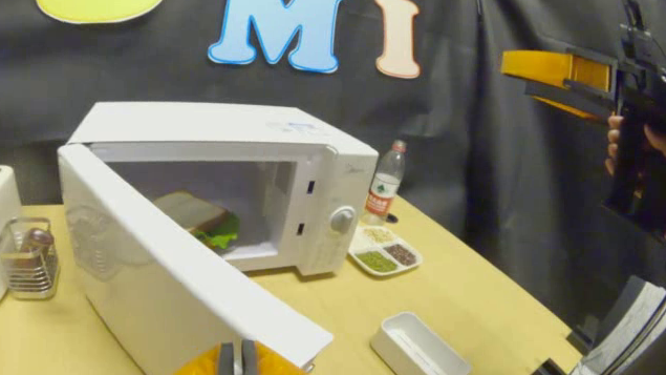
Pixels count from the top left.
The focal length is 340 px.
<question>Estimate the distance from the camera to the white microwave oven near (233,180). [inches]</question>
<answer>Its depth is about 25.7 inches.</answer>
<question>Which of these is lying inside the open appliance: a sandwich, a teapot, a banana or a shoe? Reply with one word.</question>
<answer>Sandwich</answer>
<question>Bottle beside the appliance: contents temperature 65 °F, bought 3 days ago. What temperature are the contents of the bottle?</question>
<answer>65 °F</answer>
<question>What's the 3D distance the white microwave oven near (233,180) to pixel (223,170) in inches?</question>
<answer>The distance is about 1.2 inches.</answer>
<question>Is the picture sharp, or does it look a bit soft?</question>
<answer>It looks a bit soft, with fine details such as small print hard to make out.</answer>
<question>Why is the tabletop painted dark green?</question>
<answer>The tabletop isn't dark green; it is a pale yellowish wood colour.</answer>
